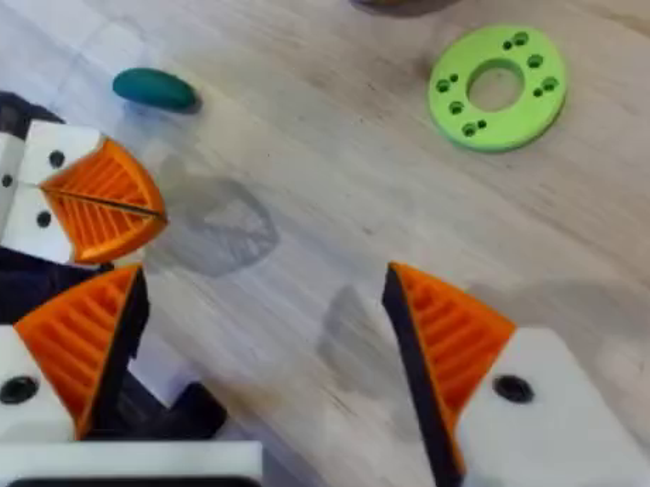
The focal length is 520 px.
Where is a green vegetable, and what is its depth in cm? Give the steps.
Pixel: (155, 89)
Endpoints: (114, 78), (199, 99)
Size in the image = √((199 - 114)² + (99 - 78)²) = 88 px
Physical size ≈ 8.4 cm
Distance from the camera = focal length × physical size / size in the image = 520 × 8.4 / 88 = 49.6 cm
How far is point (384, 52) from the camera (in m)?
0.416
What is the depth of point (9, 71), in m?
0.577
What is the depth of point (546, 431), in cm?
10.2
